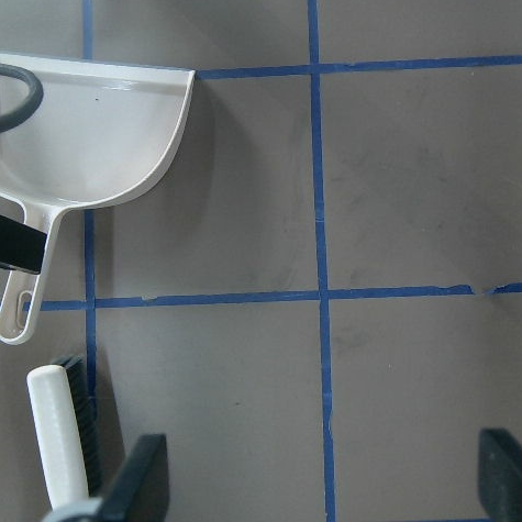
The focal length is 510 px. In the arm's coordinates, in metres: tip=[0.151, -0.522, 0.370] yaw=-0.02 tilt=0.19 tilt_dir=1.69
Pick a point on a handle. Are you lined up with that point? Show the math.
Handle: pixel (46, 381)
Going straight down, the gripper lands at: (306, 348)
Offset right in the image ≈ -0.245 m
Offset up in the image ≈ -0.023 m
Image right, in the arm's axes = (cos(yaw), sin(yaw)) = (cos(-0.02), sin(-0.02)) = (1.000, -0.020)
Image up, in the arm's axes = (-sin(yaw), cos(yaw)) = (0.020, 1.000)
Move = offset right * image right + offset up * image up = -0.245 * (1.000, -0.020) + (-0.023) * (0.020, 1.000) = (-0.245, -0.018) m
New position = tip + move = (0.151, -0.522) + (-0.245, -0.018) = (-0.094, -0.540) m
Length of the move = sqrt((-0.245)^2 + (-0.018)^2) = 0.246 m
Lined up (within 0.02 m)? 0.246 >= 0.02, so no
